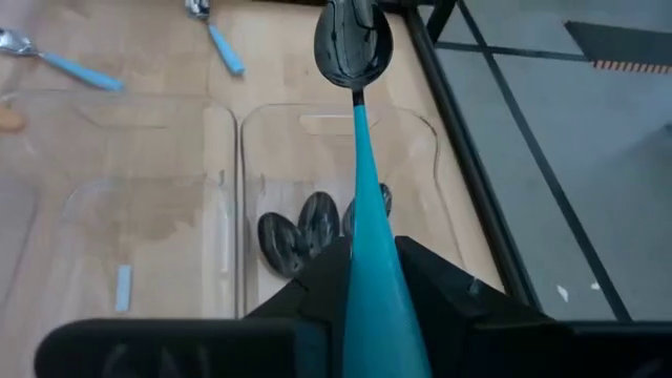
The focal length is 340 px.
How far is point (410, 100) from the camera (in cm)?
45.5
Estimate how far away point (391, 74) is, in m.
0.473
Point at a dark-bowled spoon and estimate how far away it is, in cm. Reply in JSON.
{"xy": [284, 246], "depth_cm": 29.9}
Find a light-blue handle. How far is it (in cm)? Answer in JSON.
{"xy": [95, 78], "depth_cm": 36.6}
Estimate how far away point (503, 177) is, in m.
1.635
